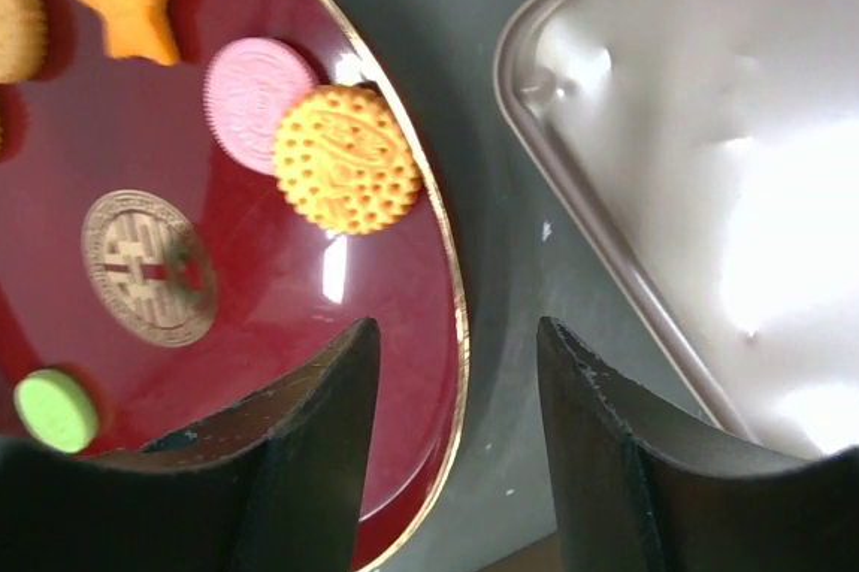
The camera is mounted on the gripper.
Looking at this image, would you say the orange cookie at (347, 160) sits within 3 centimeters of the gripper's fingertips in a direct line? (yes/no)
No.
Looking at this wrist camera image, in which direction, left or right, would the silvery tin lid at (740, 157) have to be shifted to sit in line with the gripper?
Left.
